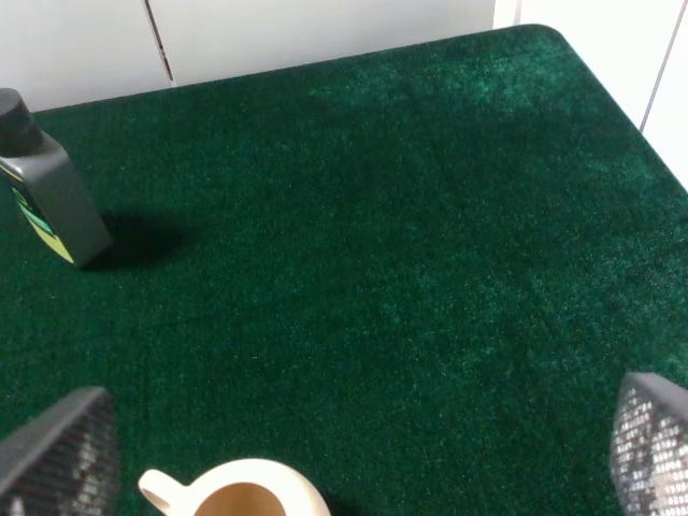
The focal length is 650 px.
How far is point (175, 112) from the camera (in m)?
0.627
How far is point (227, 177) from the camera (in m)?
0.560
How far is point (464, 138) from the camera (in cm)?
56.8
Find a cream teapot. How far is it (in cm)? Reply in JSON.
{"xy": [238, 496], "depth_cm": 33.2}
